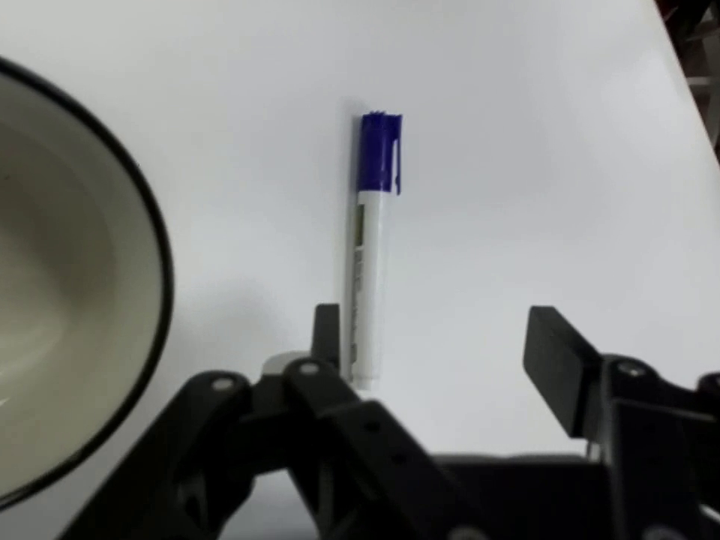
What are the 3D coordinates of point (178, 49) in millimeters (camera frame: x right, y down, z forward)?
(-71, -87, 214)

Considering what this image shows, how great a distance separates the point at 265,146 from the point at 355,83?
0.059m

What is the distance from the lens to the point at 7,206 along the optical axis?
0.171 meters

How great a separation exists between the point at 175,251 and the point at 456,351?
0.166 metres

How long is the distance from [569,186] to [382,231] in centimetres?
15.9

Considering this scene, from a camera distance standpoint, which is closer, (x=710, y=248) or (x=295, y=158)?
(x=295, y=158)

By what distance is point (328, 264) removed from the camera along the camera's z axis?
10.16 inches

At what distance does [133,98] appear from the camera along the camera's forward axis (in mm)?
204

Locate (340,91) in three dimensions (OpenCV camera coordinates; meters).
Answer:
(-0.010, -0.084, 0.258)

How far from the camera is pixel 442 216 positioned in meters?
0.300

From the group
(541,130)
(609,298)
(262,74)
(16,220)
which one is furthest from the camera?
(609,298)

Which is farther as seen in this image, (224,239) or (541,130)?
(541,130)

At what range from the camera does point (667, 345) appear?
0.448 metres

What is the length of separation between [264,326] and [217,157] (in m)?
0.075

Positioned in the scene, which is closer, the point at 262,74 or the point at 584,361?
the point at 584,361

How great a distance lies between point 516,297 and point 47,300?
254mm

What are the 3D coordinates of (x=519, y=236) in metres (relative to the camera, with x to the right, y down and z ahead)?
(0.096, -0.020, 0.337)

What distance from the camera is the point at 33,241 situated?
0.176m

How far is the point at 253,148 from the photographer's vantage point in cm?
23.3

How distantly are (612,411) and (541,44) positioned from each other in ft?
0.978

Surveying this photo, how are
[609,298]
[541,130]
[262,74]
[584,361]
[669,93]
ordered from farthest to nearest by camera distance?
[669,93], [609,298], [541,130], [262,74], [584,361]

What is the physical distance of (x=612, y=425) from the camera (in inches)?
3.87

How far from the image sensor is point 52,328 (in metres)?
0.180
